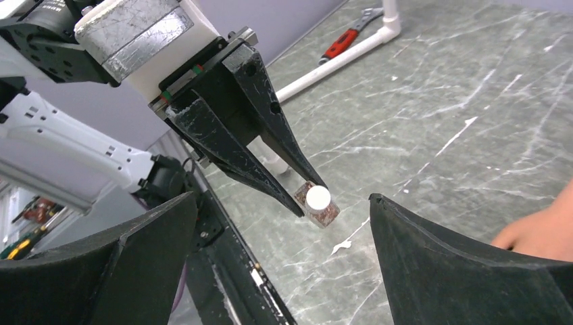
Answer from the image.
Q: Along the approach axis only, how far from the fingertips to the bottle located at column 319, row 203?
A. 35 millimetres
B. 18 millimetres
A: B
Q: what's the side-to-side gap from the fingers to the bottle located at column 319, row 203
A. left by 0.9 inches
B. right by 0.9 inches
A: B
